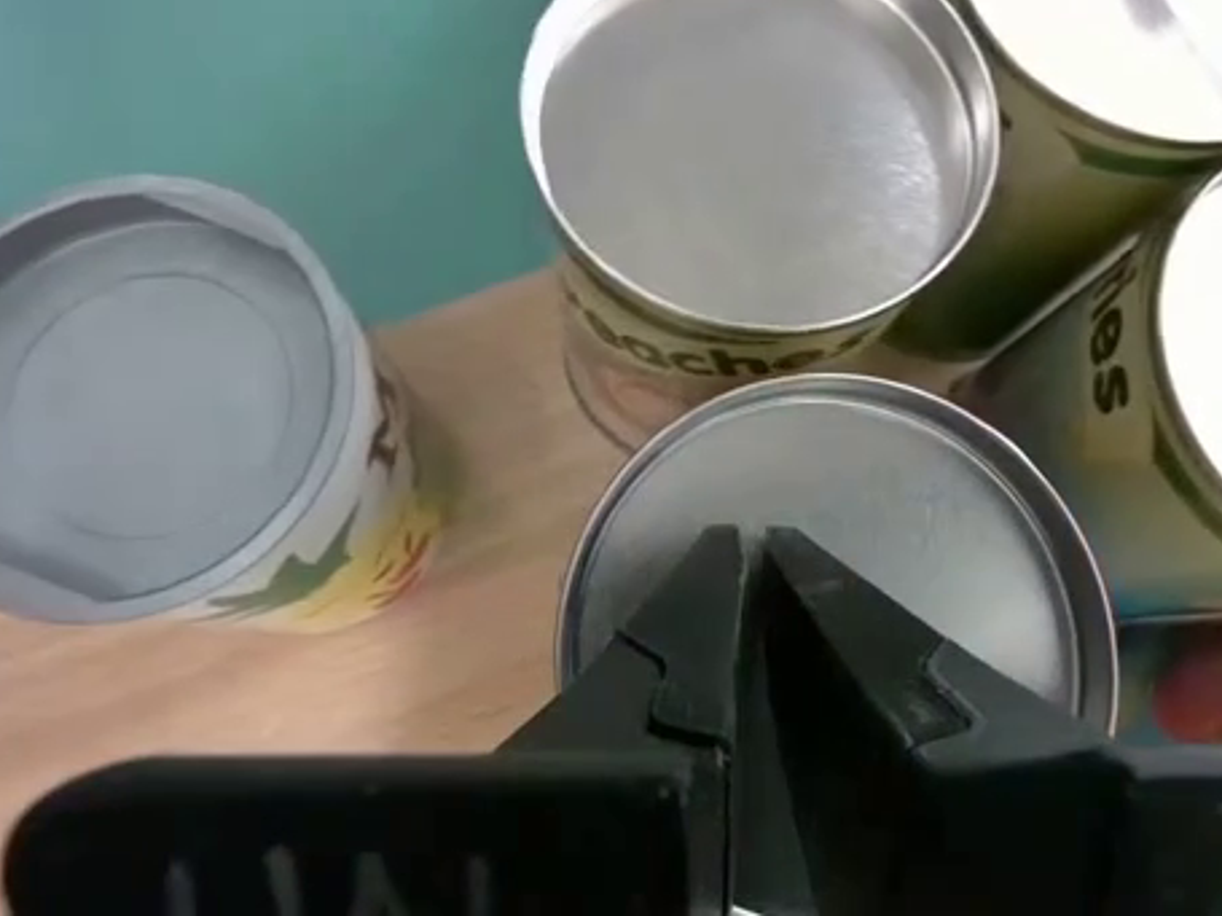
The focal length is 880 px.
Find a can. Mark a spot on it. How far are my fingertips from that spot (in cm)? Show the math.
Where the fingertips would meet: at (766, 580), depth ~ 10.9 cm
Can: at (143, 423), depth ~ 12.3 cm
Ahead = object depth - fingertip depth = 12.3 - 10.9 = 1.4 cm
Right of the fingertips ~ -8.7 cm
Down from the fingertips ~ -2.0 cm
Total distance = sqrt(ahead**2 + right**2 + down**2) = sqrt(1.4**2 + (-8.7)**2 + (-2.0)**2) = 9.0 cm
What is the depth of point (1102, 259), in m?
0.155
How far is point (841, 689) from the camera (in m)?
0.071
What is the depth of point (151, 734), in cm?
18.6
